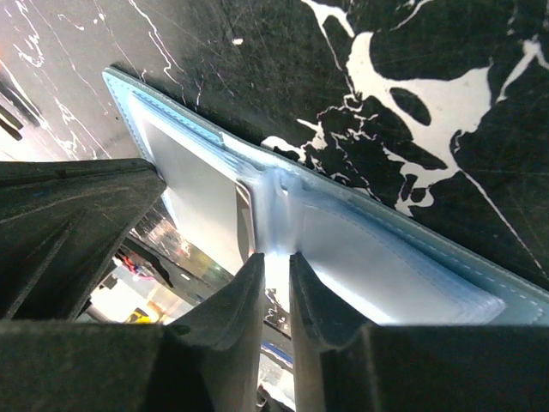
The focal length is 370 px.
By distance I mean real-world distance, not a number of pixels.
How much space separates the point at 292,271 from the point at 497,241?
59 millimetres

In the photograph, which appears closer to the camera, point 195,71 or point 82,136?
point 195,71

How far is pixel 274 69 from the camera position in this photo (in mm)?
88

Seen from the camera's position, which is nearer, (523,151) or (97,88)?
(523,151)

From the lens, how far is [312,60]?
79mm

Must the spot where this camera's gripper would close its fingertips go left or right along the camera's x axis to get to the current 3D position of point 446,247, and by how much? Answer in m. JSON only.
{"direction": "right", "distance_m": 0.044}

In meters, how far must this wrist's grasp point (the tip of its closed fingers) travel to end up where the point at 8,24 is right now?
0.15

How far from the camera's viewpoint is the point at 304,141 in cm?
10.0

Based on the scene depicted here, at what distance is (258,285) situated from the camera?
11.0cm

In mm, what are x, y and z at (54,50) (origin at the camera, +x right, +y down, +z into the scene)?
(-90, -64, 152)

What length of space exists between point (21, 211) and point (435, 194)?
12.2 cm

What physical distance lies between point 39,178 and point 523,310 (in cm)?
15.7

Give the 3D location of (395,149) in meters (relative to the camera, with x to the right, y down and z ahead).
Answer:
(0.027, -0.013, 0.084)

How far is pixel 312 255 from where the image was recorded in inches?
5.34

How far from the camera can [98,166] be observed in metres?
0.15

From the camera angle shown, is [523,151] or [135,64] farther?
[135,64]

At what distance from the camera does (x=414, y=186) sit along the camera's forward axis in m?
0.09

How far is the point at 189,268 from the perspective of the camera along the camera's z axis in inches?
12.91

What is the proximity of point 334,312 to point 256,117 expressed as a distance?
5.7 centimetres

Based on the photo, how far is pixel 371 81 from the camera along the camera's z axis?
0.07 meters

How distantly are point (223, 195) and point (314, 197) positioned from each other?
4.7cm

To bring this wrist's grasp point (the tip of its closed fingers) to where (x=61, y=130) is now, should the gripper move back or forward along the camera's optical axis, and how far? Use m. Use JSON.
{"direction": "forward", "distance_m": 0.086}

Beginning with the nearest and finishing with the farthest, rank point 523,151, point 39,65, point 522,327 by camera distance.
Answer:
point 522,327 < point 523,151 < point 39,65

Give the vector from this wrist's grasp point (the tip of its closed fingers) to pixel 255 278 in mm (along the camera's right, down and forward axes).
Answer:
(-6, 1, -40)

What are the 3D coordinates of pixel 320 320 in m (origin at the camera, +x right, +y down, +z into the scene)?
(0.010, 0.024, 0.078)

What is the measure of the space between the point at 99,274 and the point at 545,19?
0.16 metres

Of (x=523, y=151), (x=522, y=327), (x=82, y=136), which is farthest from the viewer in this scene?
(x=82, y=136)
